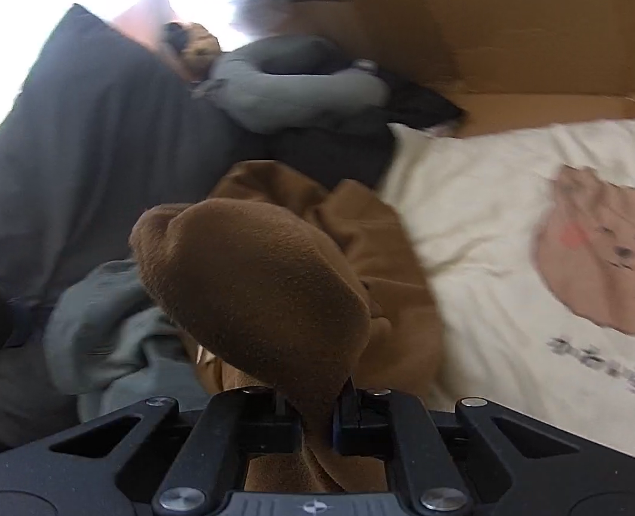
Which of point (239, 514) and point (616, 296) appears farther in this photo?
point (616, 296)

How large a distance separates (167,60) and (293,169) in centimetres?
32.7

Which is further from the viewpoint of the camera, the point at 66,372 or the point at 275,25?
the point at 275,25

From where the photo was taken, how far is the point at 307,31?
762 millimetres

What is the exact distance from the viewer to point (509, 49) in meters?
0.589

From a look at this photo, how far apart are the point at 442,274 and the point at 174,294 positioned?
404 millimetres

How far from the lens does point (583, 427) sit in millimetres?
278

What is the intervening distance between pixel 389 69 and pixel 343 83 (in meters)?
0.165

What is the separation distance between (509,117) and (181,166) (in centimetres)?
51.0

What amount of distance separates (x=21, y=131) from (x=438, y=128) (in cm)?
65.3

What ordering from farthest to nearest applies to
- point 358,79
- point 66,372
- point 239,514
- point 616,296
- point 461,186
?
point 358,79
point 461,186
point 66,372
point 616,296
point 239,514

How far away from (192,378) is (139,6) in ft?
2.115

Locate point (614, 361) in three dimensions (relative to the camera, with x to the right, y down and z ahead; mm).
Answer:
(241, 83, 296)

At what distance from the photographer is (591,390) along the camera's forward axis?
0.963 feet

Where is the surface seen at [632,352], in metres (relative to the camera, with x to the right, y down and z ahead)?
(0.256, 0.075, 0.290)

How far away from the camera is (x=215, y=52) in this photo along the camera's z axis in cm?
72.4

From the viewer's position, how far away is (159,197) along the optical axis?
64.5cm

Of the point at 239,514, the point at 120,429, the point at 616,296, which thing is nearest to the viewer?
the point at 239,514

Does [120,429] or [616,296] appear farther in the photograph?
[616,296]

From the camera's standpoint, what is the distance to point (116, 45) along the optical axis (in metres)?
0.618

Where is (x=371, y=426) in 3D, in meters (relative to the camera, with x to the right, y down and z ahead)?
(0.011, 0.035, 0.089)

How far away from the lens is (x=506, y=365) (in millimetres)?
352

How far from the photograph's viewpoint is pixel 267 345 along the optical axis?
3.77 inches
